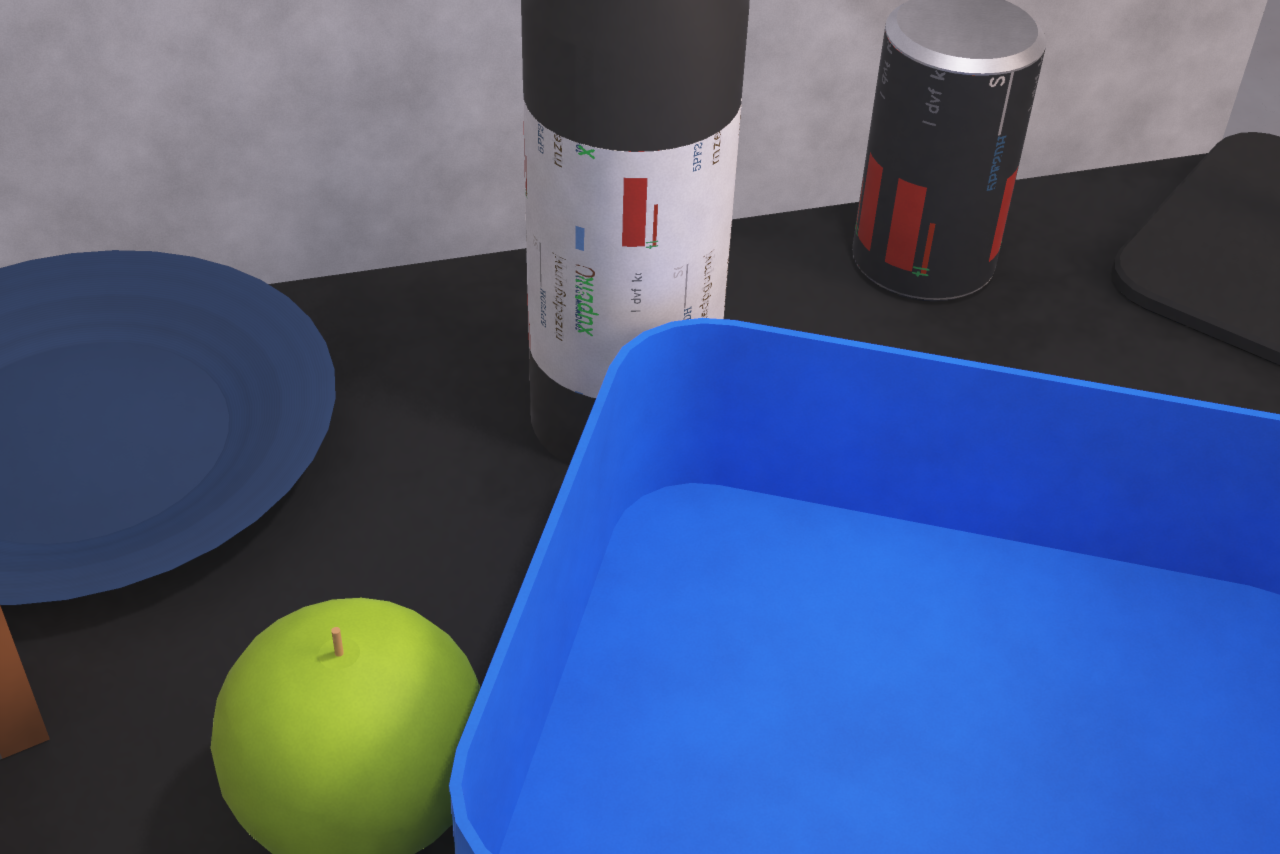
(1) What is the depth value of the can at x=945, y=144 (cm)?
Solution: It's about 64.9 centimetres away.
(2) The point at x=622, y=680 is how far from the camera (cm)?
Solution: That's 54.1 centimetres.
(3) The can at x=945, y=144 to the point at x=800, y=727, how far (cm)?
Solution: I get 25.9 centimetres.
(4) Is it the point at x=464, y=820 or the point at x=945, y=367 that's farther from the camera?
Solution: The point at x=945, y=367 sits farther back.
